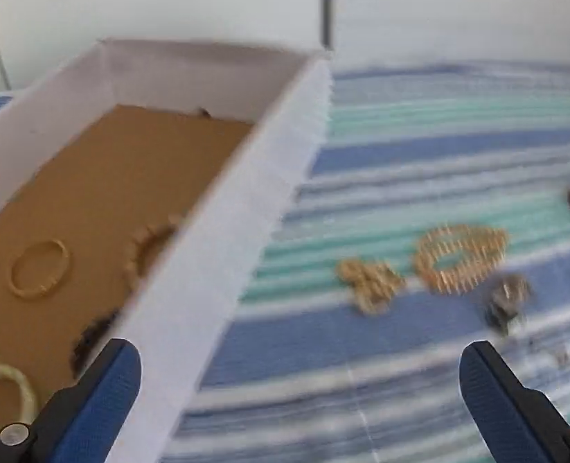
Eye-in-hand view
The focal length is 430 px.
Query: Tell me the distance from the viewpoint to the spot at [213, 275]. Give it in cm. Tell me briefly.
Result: The distance between the lens and the spot at [213, 275] is 26 cm.
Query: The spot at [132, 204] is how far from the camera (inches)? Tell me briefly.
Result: Measured from the camera, the spot at [132, 204] is 16 in away.
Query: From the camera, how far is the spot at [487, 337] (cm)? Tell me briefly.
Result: The distance from the camera to the spot at [487, 337] is 29 cm.
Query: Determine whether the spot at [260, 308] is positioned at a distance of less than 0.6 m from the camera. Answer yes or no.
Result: yes
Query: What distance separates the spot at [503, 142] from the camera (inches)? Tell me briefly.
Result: Along the camera's viewing axis, the spot at [503, 142] is 18 in out.
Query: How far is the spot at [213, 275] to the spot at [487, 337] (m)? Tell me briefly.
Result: The spot at [213, 275] and the spot at [487, 337] sit about 0.20 m from each other.
